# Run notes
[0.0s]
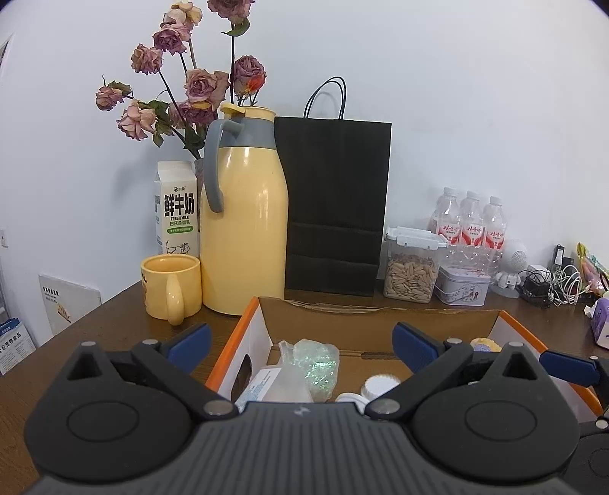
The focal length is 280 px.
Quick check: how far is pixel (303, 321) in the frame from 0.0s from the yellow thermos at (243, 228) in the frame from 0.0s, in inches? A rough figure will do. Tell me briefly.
It comes to 6 inches.
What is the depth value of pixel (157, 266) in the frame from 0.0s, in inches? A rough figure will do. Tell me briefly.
16 inches.
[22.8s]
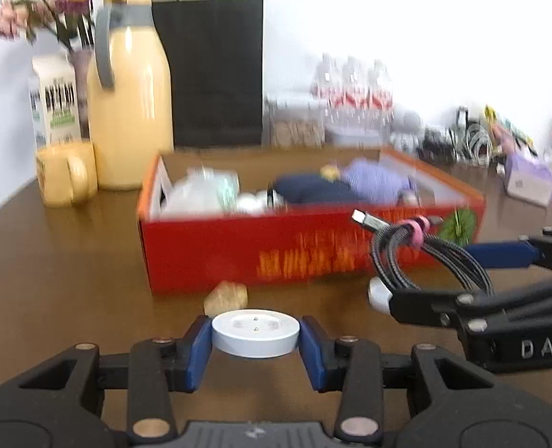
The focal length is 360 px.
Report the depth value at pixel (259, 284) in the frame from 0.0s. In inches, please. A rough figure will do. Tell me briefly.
17 inches from the camera.
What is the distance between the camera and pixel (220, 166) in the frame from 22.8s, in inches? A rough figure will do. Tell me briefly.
18 inches or so.
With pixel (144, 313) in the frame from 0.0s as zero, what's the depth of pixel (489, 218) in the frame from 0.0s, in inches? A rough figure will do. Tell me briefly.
Roughly 7 inches farther from the camera.
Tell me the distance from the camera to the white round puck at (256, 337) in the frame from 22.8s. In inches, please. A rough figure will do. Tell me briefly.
Around 5 inches.
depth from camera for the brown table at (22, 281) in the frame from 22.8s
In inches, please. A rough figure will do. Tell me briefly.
Estimated at 11 inches.
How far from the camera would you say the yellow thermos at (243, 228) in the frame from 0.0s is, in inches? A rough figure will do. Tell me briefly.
Estimated at 15 inches.
